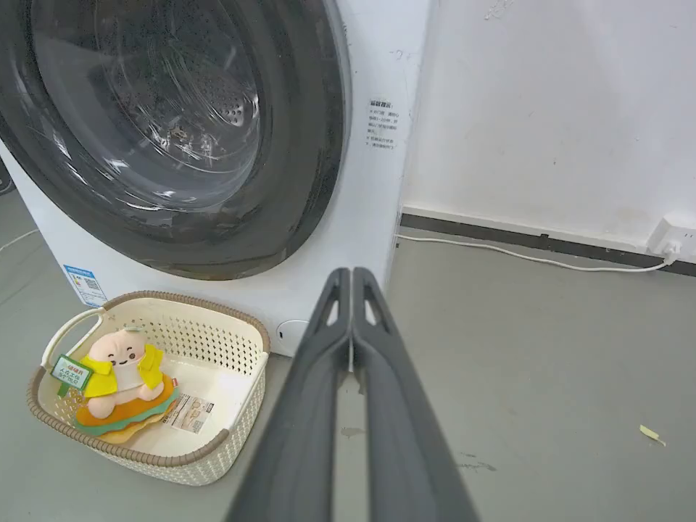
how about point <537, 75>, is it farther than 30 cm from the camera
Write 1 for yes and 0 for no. 1
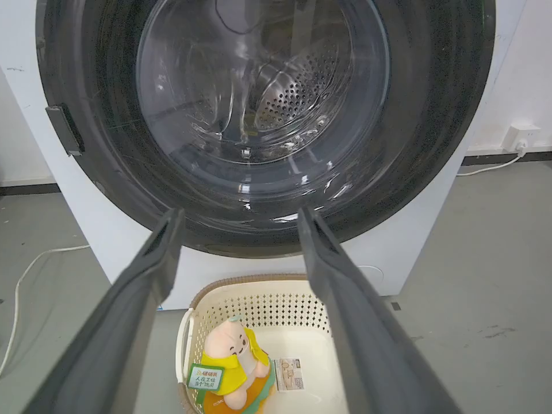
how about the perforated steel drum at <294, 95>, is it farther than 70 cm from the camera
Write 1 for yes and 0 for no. 0
